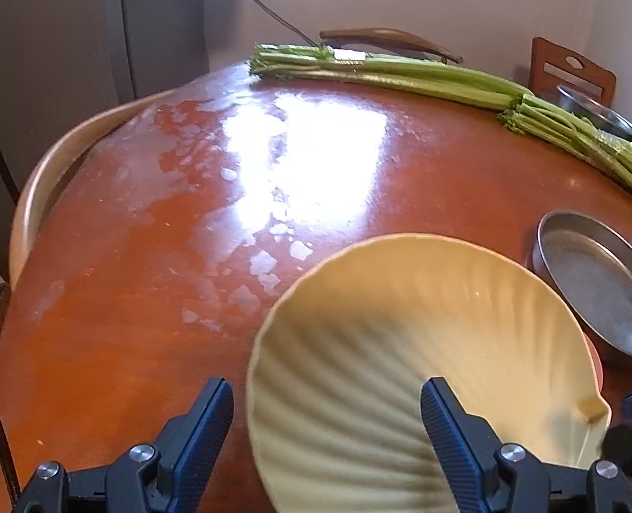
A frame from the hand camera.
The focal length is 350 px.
how far is it the plate at pixel (x=380, y=360) to the surface at (x=295, y=399)
Answer:
The distance of the plate at pixel (x=380, y=360) from the surface at (x=295, y=399) is about 0.041 metres.
Checking: how far is the plate at pixel (x=380, y=360) from my camera right now?
Answer:
Relative to the camera, the plate at pixel (x=380, y=360) sits at a depth of 0.136 metres.
As seen in the photo, which lies farther from the camera: the surface at (x=226, y=346) or the surface at (x=295, y=399)?
Answer:
Ranking the surface at (x=226, y=346) and the surface at (x=295, y=399) by depth, the farther comes out as the surface at (x=226, y=346).
